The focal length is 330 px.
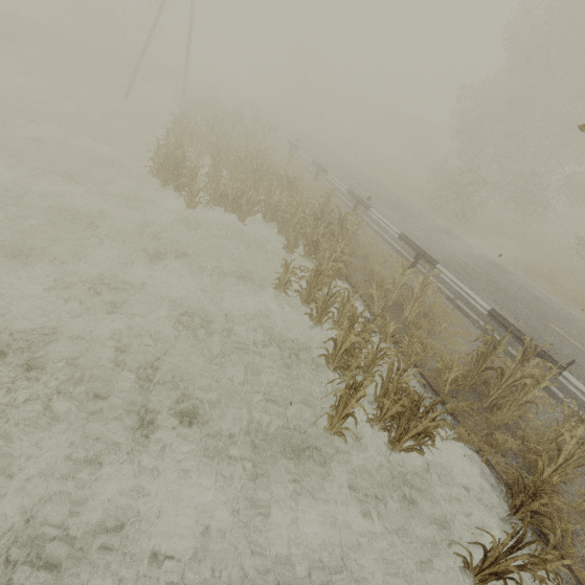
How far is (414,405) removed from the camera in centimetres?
620

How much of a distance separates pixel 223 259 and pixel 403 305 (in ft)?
18.7

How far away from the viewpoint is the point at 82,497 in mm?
4420

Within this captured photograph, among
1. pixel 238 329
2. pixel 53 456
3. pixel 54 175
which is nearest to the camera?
pixel 53 456

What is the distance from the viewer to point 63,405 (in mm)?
5348

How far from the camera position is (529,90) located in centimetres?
2462

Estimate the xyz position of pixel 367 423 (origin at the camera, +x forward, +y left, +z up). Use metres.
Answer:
(6.83, -1.56, -2.70)

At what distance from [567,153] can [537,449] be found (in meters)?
24.7

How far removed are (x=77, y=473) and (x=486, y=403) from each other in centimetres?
781

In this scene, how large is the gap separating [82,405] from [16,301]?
2.94 m

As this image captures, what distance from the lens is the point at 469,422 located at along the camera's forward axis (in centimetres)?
649

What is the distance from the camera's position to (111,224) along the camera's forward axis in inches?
400

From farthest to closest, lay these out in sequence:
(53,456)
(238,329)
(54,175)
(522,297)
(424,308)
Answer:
(522,297) > (54,175) > (424,308) > (238,329) > (53,456)

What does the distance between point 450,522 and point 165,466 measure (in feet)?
15.7

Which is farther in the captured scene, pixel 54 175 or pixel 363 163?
pixel 363 163

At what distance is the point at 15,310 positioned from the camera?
21.6 ft

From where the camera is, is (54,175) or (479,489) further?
(54,175)

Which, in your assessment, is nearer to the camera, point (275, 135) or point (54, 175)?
point (54, 175)

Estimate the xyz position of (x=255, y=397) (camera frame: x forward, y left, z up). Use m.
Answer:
(6.56, 0.71, -2.05)

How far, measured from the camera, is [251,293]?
944 centimetres

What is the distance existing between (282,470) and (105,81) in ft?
108

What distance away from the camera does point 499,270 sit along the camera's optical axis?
52.0 ft
